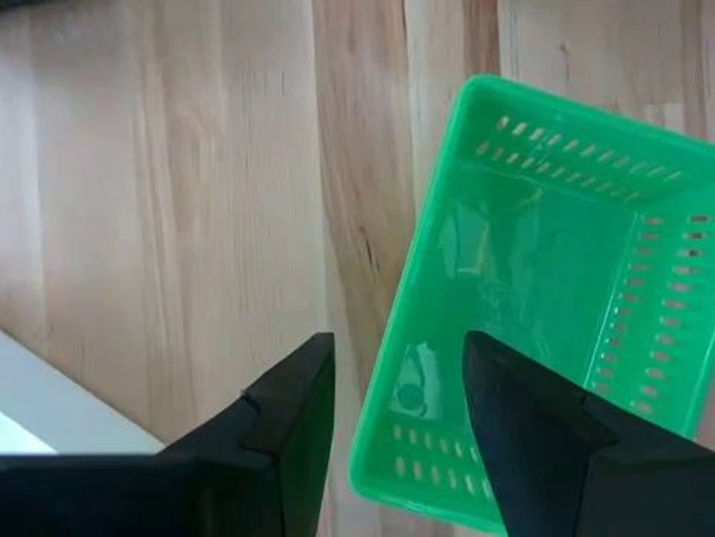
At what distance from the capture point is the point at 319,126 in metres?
0.227

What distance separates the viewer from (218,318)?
22.8 cm

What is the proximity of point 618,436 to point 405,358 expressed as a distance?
0.546 feet

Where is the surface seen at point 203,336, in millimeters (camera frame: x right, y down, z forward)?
(-73, 32, 228)

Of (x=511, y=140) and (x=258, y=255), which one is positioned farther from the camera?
(x=258, y=255)

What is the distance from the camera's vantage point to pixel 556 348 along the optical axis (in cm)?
22.4

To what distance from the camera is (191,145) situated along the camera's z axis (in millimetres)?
227

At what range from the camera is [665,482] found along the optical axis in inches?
1.81

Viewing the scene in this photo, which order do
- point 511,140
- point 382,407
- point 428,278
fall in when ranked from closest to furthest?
point 382,407 < point 511,140 < point 428,278

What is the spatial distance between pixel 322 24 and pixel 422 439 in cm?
19.4

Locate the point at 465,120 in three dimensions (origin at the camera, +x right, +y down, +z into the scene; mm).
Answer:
(38, -52, 171)

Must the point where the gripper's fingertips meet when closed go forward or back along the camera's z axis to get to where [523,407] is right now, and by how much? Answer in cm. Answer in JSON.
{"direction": "back", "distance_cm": 3.4}

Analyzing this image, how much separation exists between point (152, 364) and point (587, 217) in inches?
8.49

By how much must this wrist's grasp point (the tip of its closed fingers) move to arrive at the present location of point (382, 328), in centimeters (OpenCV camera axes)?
(0.1, 0.9, 11.9)

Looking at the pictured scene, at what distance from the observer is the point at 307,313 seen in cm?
22.8

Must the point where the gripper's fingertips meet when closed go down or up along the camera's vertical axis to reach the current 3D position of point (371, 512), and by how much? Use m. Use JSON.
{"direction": "down", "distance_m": 0.098}

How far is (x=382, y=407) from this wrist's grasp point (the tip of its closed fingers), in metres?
0.067

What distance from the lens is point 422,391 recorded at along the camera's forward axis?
22.5 centimetres

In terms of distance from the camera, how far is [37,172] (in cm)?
22.6

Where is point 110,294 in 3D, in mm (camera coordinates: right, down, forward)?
(-116, 12, 227)

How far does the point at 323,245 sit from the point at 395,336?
77mm

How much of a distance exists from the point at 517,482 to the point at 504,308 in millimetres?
153

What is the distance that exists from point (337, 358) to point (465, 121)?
121mm

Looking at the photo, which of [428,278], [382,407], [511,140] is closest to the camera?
[382,407]

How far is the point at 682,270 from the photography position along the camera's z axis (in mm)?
186

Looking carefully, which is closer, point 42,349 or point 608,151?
point 608,151

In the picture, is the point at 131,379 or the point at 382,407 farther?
the point at 131,379
